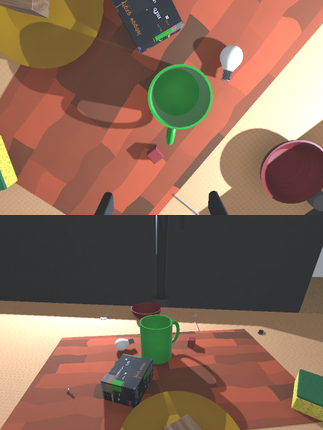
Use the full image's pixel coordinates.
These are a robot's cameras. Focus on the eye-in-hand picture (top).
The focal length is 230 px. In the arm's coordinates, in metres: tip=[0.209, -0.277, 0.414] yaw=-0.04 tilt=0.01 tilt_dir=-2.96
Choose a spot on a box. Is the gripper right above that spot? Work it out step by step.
Box: pixel (148, 20)
Going straight down, the gripper lands at: (162, 108)
Error right in the picture ≈ -0.021 m
Error up in the picture ≈ 0.137 m
Picture right, in the arm's axes = (cos(yaw), sin(yaw)) = (cos(-0.04), sin(-0.04)) = (0.999, -0.040)
Picture up, in the arm's axes = (-sin(yaw), cos(yaw)) = (0.040, 0.999)
Move = error right × picture right + error up × picture up = -0.021 × (0.999, -0.040) + 0.137 × (0.040, 0.999) = (-0.015, 0.138) m
Goal = tip + move = (0.209, -0.277) + (-0.015, 0.138) = (0.194, -0.139) m
Length of the move = √((-0.015)² + 0.138²) = 0.139 m
Lined up (within 0.02 m)? 0.139 ≥ 0.02, so no
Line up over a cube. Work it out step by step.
Cube: pixel (155, 154)
Going straight down, the gripper lands at: (162, 108)
Error right in the picture ≈ -0.015 m
Error up in the picture ≈ -0.080 m
Picture right, in the arm's axes = (cos(yaw), sin(yaw)) = (cos(-0.04), sin(-0.04)) = (0.999, -0.040)
Picture up, in the arm's axes = (-sin(yaw), cos(yaw)) = (0.040, 0.999)
Move = error right × picture right + error up × picture up = -0.015 × (0.999, -0.040) + (-0.080) × (0.040, 0.999) = (-0.018, -0.079) m
Goal = tip + move = (0.209, -0.277) + (-0.018, -0.079) = (0.191, -0.356) m
Length of the move = √((-0.018)² + (-0.079)²) = 0.081 m
Already lined up (within 0.02 m)? 0.081 ≥ 0.02, so no
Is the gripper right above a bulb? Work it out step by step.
Bulb: pixel (230, 60)
Going straight down, the gripper lands at: (162, 108)
Error right in the picture ≈ 0.108 m
Error up in the picture ≈ 0.081 m
Picture right, in the arm's axes = (cos(yaw), sin(yaw)) = (cos(-0.04), sin(-0.04)) = (0.999, -0.040)
Picture up, in the arm's axes = (-sin(yaw), cos(yaw)) = (0.040, 0.999)
Move = error right × picture right + error up × picture up = 0.108 × (0.999, -0.040) + 0.081 × (0.040, 0.999) = (0.111, 0.077) m
Goal = tip + move = (0.209, -0.277) + (0.111, 0.077) = (0.320, -0.200) m
Length of the move = √(0.111² + 0.077²) = 0.135 m
Lined up (within 0.02 m)? 0.135 ≥ 0.02, so no
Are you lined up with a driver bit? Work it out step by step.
Driver bit: pixel (187, 205)
Going straight down, the gripper lands at: (162, 108)
Error right in the picture ≈ 0.049 m
Error up in the picture ≈ -0.196 m
Picture right, in the arm's axes = (cos(yaw), sin(yaw)) = (cos(-0.04), sin(-0.04)) = (0.999, -0.040)
Picture up, in the arm's axes = (-sin(yaw), cos(yaw)) = (0.040, 0.999)
Move = error right × picture right + error up × picture up = 0.049 × (0.999, -0.040) + (-0.196) × (0.040, 0.999) = (0.041, -0.198) m
Goal = tip + move = (0.209, -0.277) + (0.041, -0.198) = (0.250, -0.475) m
Length of the move = √(0.041² + (-0.198)²) = 0.202 m
Lined up (within 0.02 m)? 0.202 ≥ 0.02, so no
